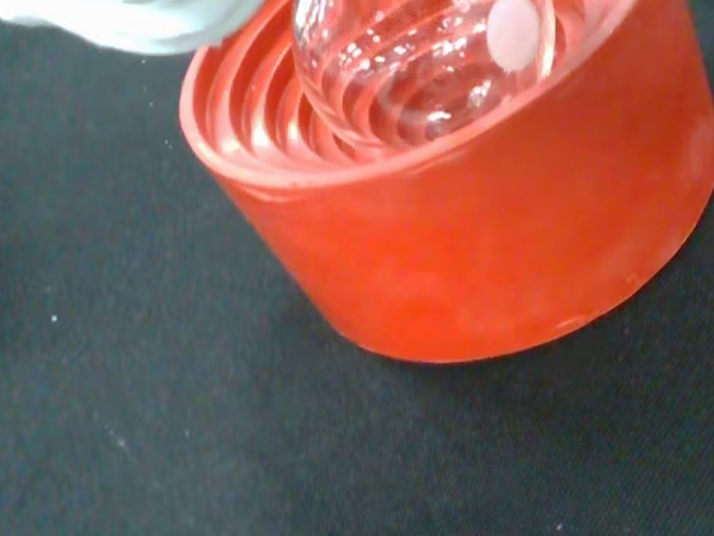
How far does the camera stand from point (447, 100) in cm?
16.0

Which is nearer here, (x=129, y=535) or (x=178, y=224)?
(x=129, y=535)

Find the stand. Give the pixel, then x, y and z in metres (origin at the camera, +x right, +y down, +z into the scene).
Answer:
(512, 233), at (0.025, -0.006, 0.147)

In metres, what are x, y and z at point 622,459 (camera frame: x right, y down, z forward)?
(0.043, 0.031, 0.148)

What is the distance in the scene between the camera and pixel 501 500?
0.502 feet

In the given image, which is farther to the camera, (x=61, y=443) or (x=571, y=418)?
(x=61, y=443)

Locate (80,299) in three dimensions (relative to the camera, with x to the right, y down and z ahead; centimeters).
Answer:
(-7.0, 0.8, 24.0)

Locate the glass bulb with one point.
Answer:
[414, 29]

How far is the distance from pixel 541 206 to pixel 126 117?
0.592ft

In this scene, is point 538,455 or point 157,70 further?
point 157,70

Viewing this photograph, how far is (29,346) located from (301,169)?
10.8cm

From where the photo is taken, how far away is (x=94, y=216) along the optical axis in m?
0.26

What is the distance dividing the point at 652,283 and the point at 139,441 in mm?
110

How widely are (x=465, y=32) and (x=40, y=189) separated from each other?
0.566 ft

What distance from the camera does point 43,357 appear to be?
0.760ft

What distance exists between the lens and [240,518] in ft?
0.57

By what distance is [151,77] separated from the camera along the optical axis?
0.30 metres

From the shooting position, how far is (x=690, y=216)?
16.5cm

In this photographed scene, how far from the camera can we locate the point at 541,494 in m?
0.15
